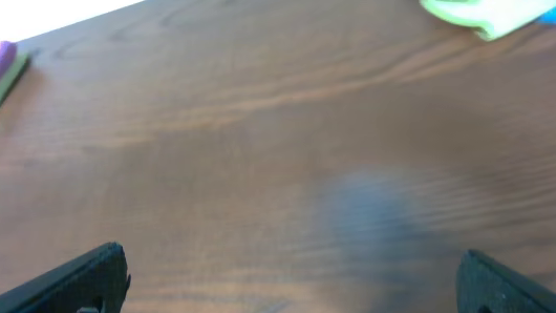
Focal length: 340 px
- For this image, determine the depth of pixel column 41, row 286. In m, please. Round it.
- approx. 0.07 m
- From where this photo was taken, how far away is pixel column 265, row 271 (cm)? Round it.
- approx. 24 cm
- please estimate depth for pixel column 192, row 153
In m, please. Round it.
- approx. 0.33 m
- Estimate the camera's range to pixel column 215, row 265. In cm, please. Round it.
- approx. 26 cm
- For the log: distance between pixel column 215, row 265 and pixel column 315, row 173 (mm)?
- approx. 104 mm
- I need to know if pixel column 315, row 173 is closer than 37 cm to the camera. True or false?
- true
